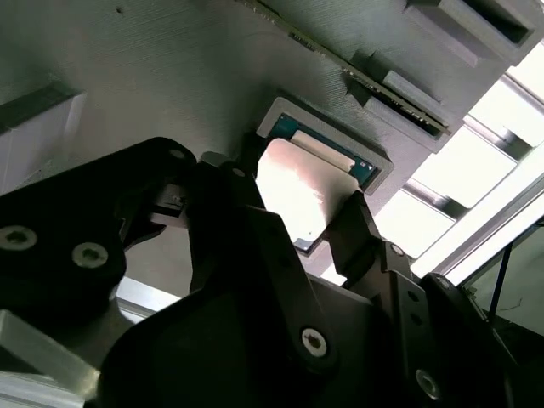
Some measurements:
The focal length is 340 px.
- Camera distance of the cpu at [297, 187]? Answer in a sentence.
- The range from the camera to the cpu at [297, 187] is 0.141 m.
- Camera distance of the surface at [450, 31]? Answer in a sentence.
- The range from the camera to the surface at [450, 31] is 0.115 m.
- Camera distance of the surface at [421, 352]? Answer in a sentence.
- The range from the camera to the surface at [421, 352] is 0.073 m.
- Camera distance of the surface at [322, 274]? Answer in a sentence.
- The range from the camera to the surface at [322, 274] is 0.192 m.
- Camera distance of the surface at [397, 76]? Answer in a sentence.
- The range from the camera to the surface at [397, 76] is 0.110 m.
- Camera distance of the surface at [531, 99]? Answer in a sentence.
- The range from the camera to the surface at [531, 99] is 0.143 m.
